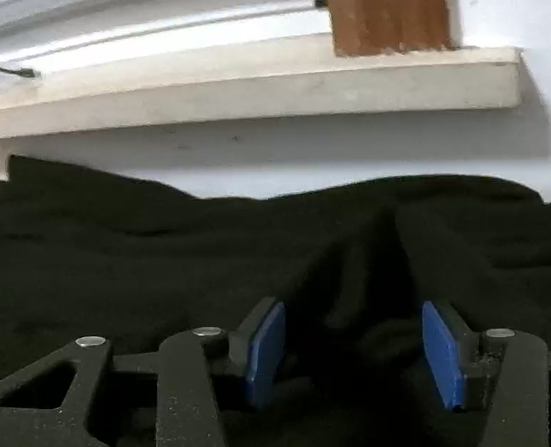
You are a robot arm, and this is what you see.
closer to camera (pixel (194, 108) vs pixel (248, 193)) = Pixel (194, 108)
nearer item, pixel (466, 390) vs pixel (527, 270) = Pixel (466, 390)
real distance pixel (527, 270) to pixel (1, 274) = 34 cm
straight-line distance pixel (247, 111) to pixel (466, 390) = 25 cm
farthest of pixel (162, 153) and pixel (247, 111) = Pixel (162, 153)
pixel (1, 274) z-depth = 35 cm
